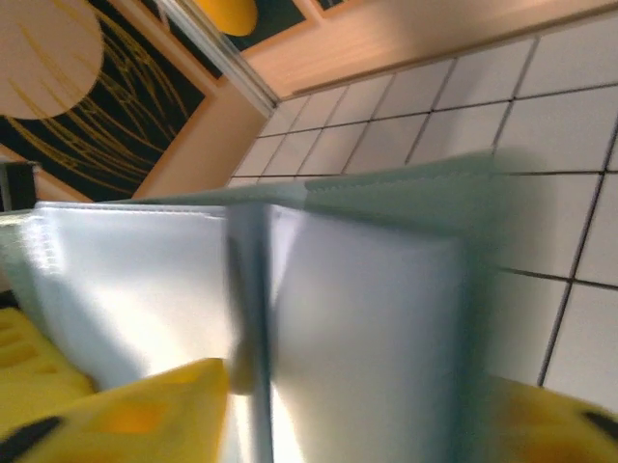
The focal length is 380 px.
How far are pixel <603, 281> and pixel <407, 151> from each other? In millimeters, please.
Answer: Best guess: 260 mm.
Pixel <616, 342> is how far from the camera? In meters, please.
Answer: Depth: 0.243 m.
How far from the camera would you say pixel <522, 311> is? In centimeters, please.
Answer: It's roughly 28.8 cm from the lens.
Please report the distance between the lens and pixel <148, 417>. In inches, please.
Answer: Depth: 2.8 in.
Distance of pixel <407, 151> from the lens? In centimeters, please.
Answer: About 47.0 cm from the camera.
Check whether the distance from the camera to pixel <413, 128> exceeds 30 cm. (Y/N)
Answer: Y.
